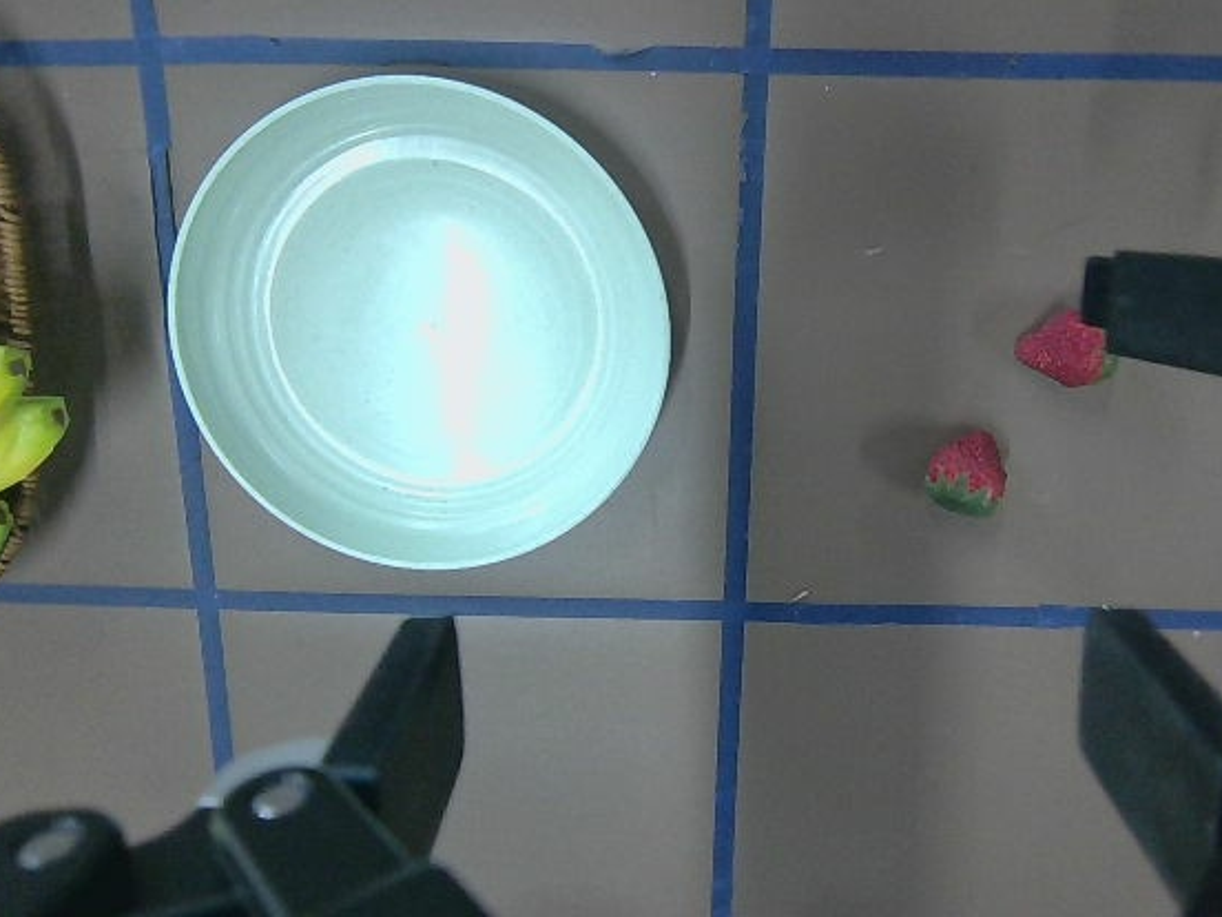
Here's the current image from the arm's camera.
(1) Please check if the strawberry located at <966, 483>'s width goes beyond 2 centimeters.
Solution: yes
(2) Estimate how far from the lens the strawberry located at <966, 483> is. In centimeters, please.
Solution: 43
